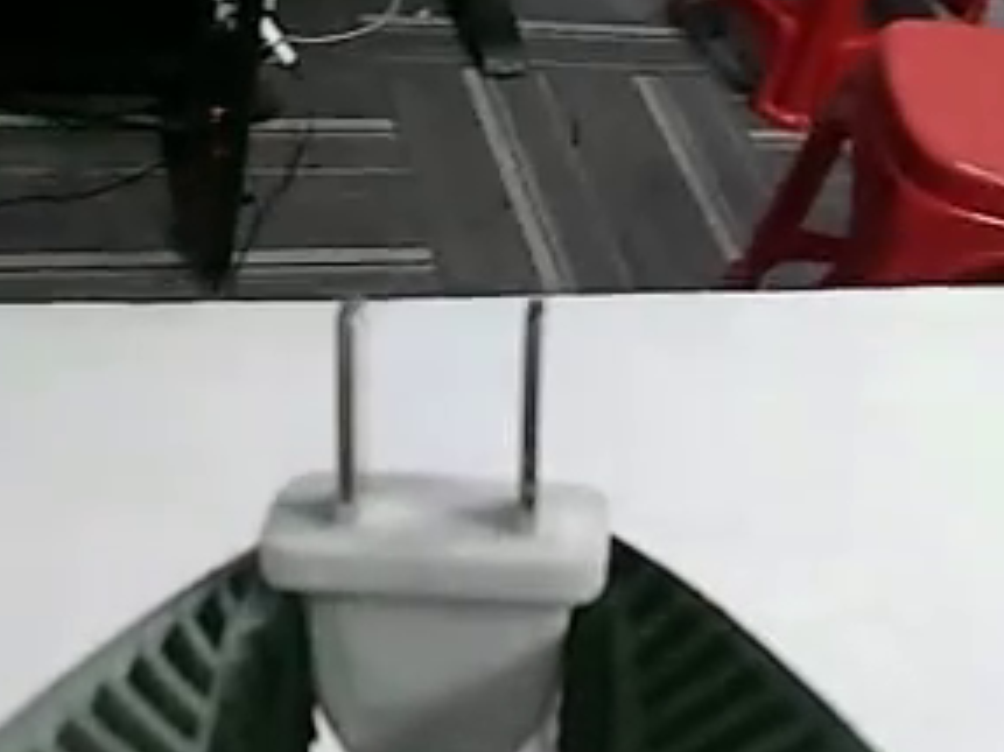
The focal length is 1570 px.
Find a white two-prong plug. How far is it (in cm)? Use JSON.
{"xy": [439, 585], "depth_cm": 11.5}
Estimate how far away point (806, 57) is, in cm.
209.4
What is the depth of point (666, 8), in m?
2.30
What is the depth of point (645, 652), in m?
0.11
